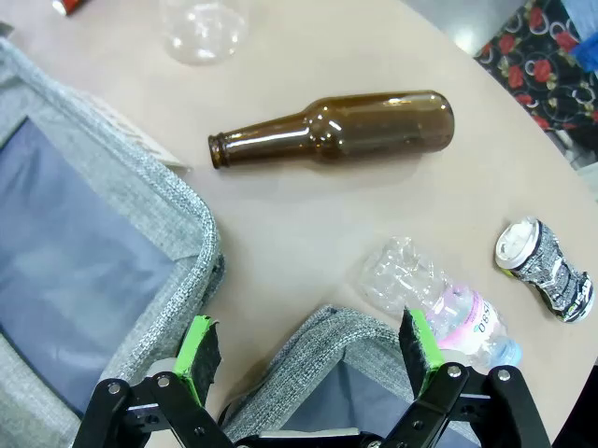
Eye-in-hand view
Camera-to-dented black-and-white can at column 545, row 269 range, in mm?
Answer: 253 mm
Check if point column 236, row 403 is closer to camera than point column 470, row 413. Write 1 for yes and 0 for no.
Answer: 0
What is the direct line distance between the crushed plastic bottle at column 434, row 299 and the dented black-and-white can at column 545, row 269, in mm?
Answer: 114 mm
need distance point column 147, row 147 to point column 245, row 369
In mm, please.
Answer: 190 mm
How far does the camera sit from point column 147, row 147, in mm?
Answer: 245 mm
What distance is the crushed plastic bottle at column 434, row 299 from the camera at, in mm?
Answer: 268 mm
What's the spatial distance between point column 255, row 115 and point column 236, row 403, in mm?
Answer: 235 mm
Say the depth of point column 255, row 115. In mm, please.
Answer: 276 mm
